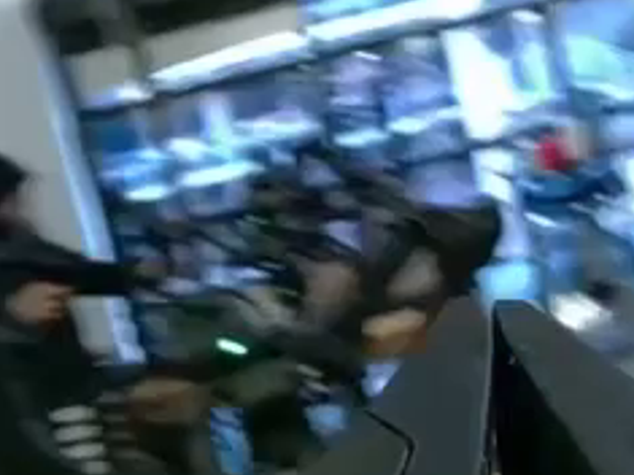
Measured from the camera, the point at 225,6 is 4.14 m away.
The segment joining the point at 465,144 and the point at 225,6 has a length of 1.29 m.
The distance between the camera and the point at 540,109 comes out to 4.05 m.
